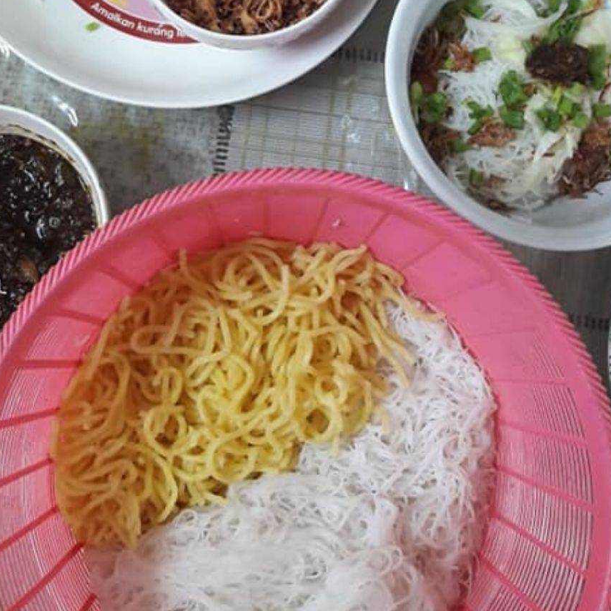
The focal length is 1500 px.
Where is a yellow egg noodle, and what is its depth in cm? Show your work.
Pixel: (221, 380)
Opposite edges: (56, 488), (391, 269)
Apparent span = sqrt((391 - 56)^2 + (488 - 269)^2) = 400 px
Physical span ≈ 18.4 cm
Distance = focal length * physical span / apparent span = 1500 * 18.4 / 400 = 69.0 cm
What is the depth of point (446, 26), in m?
0.728
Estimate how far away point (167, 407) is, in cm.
69.1
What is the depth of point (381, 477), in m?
0.692
